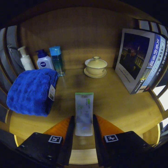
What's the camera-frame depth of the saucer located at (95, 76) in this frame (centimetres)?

Somewhere near 30.6 cm.

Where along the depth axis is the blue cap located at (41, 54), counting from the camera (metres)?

About 0.250 m.

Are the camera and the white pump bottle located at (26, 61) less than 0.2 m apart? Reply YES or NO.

NO.

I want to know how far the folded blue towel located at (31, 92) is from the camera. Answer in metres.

It's about 0.186 m away.

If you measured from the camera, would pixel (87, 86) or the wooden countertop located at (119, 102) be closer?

Should be the wooden countertop located at (119, 102).

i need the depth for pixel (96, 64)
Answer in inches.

Pixel (96, 64) sits about 10.8 in away.

